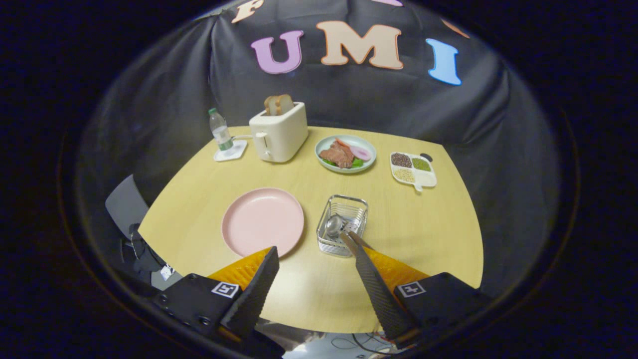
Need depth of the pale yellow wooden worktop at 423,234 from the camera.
About 343 mm from the camera.

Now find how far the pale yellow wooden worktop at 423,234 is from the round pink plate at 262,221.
Around 414 mm.

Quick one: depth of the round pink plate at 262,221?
About 382 mm.

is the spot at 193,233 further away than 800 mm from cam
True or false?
false

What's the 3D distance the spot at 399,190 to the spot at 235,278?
Roughly 478 mm.

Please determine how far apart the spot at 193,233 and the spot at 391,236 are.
~537 mm

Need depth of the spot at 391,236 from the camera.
Roughly 348 mm from the viewpoint.

